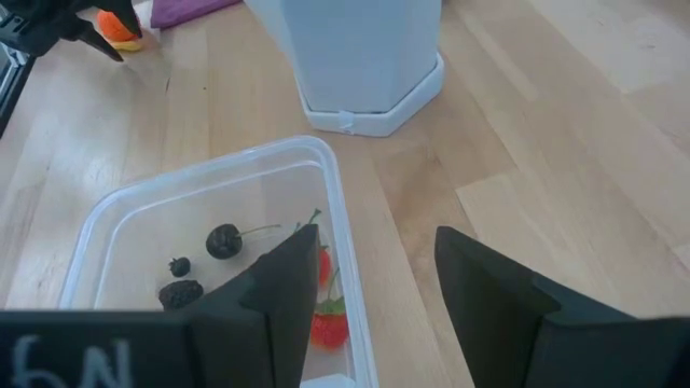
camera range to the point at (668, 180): 21.3 centimetres
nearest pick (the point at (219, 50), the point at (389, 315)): the point at (389, 315)
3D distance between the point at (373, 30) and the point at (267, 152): 9.5 centimetres
